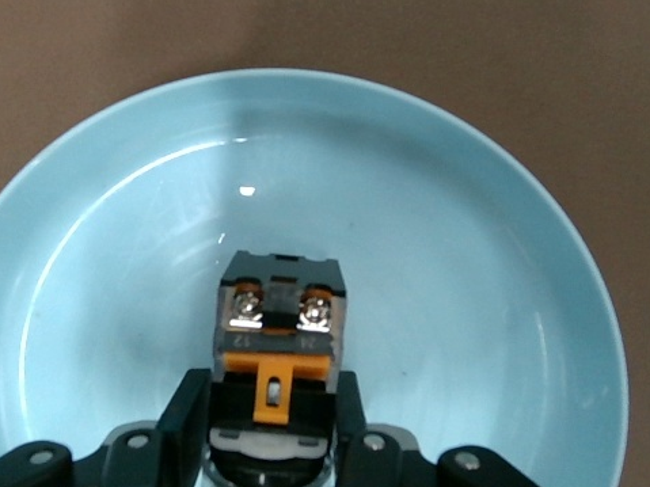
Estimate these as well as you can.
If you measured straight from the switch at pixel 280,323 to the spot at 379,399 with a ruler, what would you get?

1.9 inches

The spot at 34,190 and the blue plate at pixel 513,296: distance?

5.2 inches

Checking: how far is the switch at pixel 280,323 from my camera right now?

5.1 inches

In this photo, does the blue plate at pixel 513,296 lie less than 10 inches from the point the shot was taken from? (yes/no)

yes

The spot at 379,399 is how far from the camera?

6.2 inches

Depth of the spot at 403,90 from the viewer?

5.8 inches

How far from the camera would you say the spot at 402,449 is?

4.8 inches

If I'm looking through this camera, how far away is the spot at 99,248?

5.7 inches

